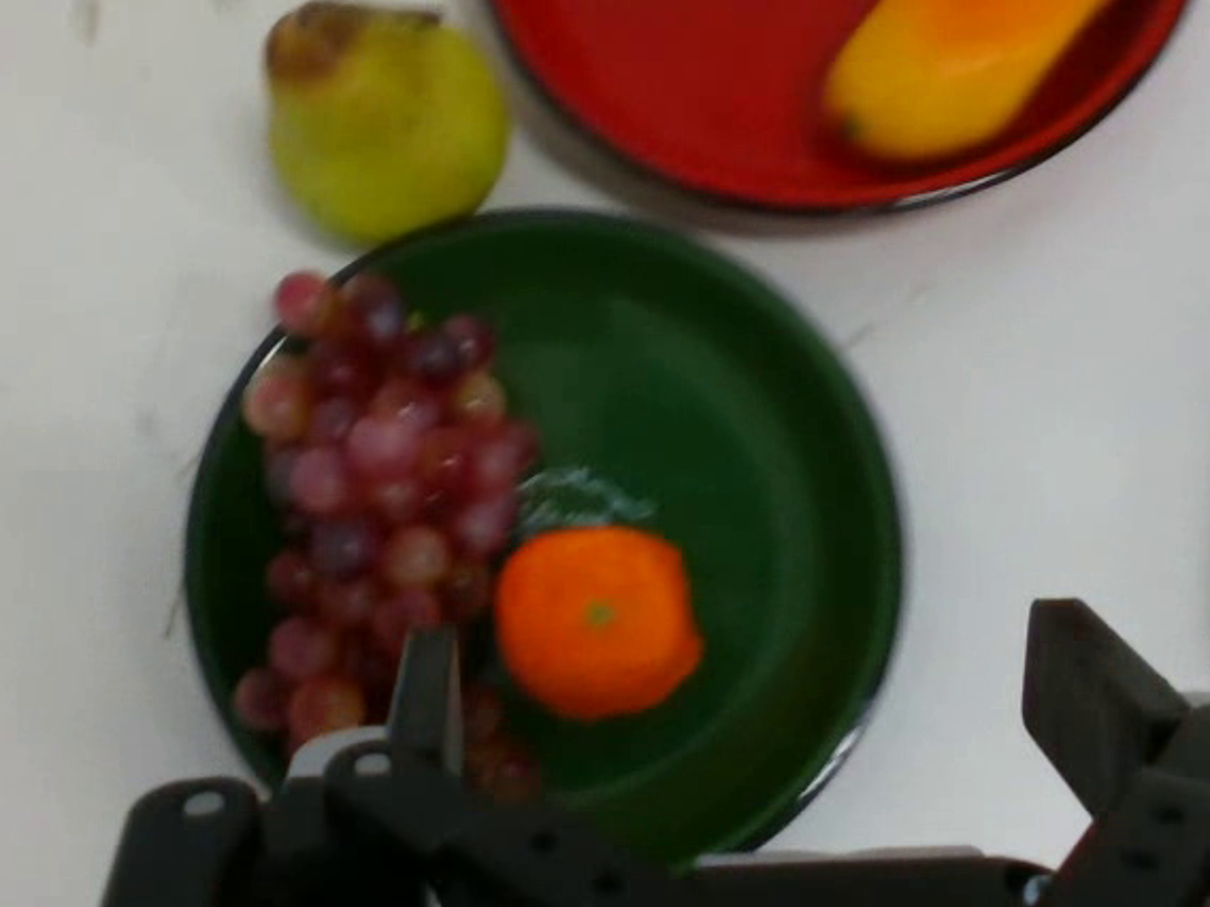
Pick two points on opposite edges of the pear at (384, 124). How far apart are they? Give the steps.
True size ≈ 7.7 cm
Edges: (269, 124), (510, 124)
Apparent size = 510 - 269 = 241 px
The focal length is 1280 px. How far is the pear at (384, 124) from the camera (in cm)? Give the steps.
Distance = focal length × true size / apparent size = 1280 × 7.7 / 241 = 40.9 cm
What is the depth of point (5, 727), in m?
0.439
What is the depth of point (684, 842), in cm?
37.8
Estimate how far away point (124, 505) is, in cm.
44.8
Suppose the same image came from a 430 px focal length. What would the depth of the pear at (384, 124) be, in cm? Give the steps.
Distance = focal length × true size / apparent size = 430 × 7.7 / 241 = 13.7 cm
